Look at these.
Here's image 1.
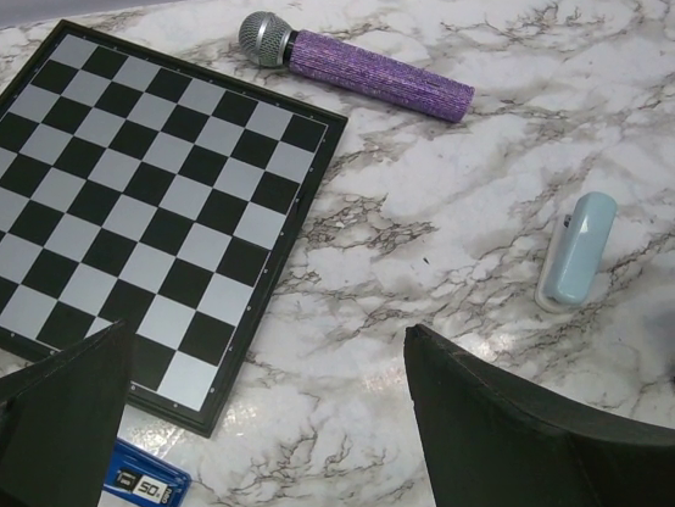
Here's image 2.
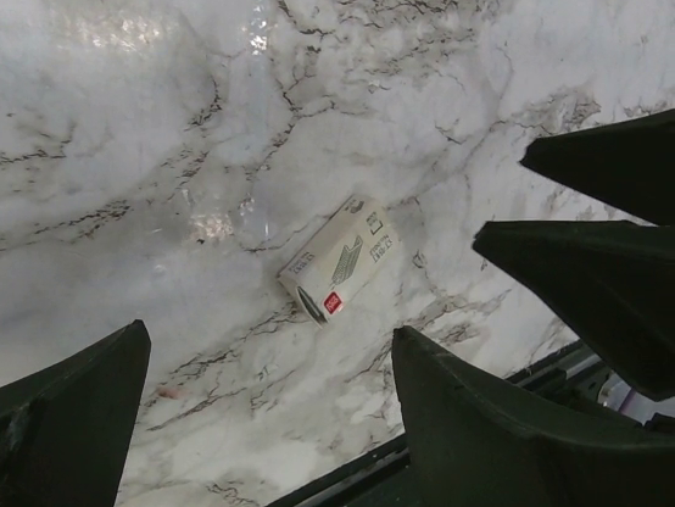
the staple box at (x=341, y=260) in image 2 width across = 34 mm
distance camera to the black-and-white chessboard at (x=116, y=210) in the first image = 416 mm
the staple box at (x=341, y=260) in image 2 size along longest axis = 60 mm
